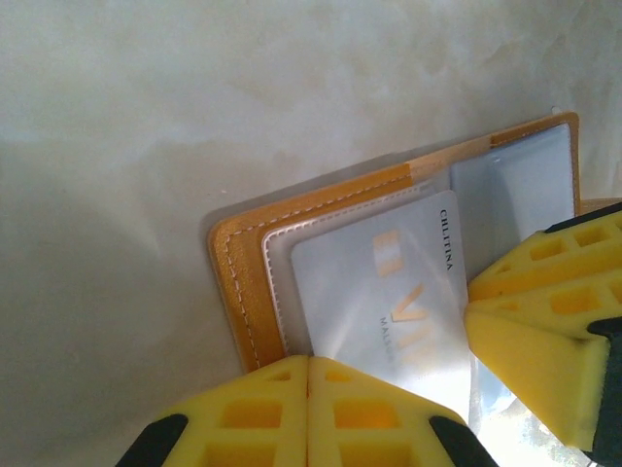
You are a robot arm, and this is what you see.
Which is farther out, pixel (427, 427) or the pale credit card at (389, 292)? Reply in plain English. Probably the pale credit card at (389, 292).
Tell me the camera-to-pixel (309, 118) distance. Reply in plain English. Around 9.0 cm.
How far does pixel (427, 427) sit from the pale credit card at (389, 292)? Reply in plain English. I'd say 4.2 cm.
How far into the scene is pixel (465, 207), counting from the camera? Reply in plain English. Close to 11.7 cm.
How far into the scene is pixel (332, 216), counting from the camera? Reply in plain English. 9.1 cm.
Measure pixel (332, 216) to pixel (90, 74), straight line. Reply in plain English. ~5.6 cm
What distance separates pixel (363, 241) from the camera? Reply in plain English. It's about 9.3 cm away.
